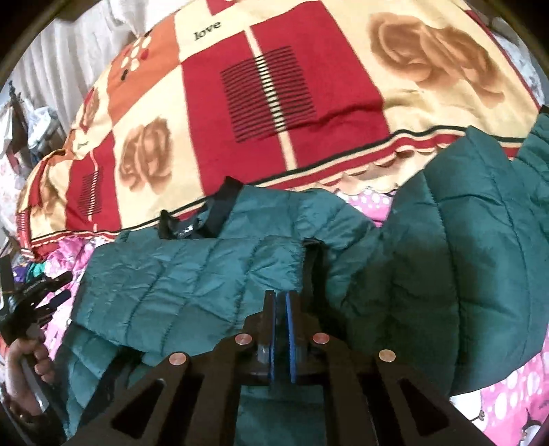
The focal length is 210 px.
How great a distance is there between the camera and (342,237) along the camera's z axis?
0.203 meters

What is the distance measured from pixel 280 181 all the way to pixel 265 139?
0.060 metres

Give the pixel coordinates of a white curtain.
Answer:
(69, 51)

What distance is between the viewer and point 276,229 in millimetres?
230

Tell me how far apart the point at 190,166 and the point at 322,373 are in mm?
322

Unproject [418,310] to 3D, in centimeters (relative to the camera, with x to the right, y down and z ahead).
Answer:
(7.3, 3.5, 8.8)

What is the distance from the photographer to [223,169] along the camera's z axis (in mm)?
283

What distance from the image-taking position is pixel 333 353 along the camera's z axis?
7.0 cm

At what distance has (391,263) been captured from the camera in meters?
0.123

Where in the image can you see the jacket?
(192, 274)

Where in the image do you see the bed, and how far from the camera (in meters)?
[274,102], 0.231 meters

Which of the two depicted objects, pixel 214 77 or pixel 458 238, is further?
pixel 214 77

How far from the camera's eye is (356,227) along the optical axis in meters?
0.210

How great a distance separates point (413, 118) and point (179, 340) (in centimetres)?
32.4

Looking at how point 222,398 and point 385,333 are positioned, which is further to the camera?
point 385,333

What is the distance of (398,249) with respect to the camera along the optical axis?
0.402 feet

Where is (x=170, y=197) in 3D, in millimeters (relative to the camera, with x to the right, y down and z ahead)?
(-184, -80, 327)

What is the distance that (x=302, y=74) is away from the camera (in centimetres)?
20.9

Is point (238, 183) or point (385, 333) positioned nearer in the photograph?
point (385, 333)

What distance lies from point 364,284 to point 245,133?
9.41 inches
